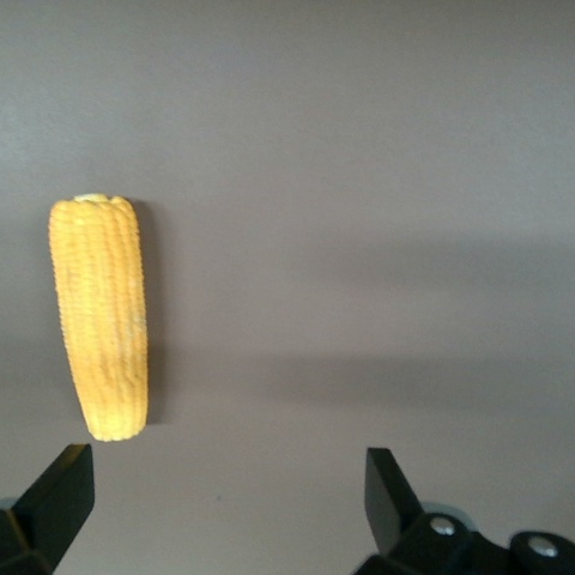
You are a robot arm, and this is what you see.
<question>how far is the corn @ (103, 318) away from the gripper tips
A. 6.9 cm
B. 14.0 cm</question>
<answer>B</answer>
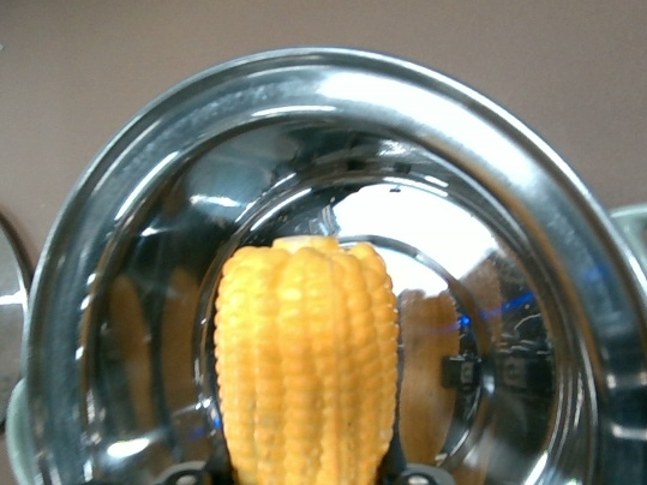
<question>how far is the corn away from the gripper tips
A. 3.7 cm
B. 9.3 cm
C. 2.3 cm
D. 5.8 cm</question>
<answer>D</answer>
